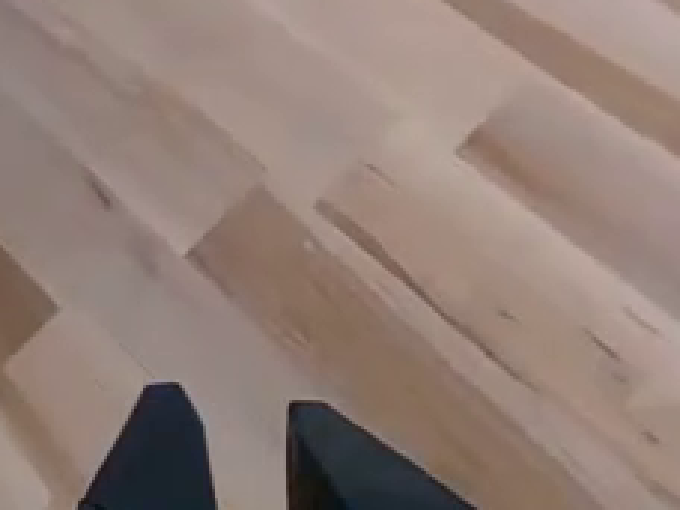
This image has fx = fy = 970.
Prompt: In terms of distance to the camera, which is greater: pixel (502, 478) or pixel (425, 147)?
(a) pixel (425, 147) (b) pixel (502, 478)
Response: a

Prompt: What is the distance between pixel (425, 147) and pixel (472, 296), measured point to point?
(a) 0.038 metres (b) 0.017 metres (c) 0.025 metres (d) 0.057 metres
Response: d

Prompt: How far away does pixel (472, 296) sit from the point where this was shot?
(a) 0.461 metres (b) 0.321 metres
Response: b

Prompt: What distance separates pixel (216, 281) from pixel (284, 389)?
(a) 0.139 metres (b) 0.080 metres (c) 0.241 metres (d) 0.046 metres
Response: d

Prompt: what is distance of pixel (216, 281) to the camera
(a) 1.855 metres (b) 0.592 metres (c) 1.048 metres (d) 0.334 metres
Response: d

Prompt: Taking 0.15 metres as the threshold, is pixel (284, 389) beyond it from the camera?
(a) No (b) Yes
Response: b

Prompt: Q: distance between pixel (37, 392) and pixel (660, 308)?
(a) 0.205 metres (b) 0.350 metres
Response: a

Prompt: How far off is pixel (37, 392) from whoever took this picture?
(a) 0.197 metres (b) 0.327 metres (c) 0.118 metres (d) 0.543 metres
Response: b

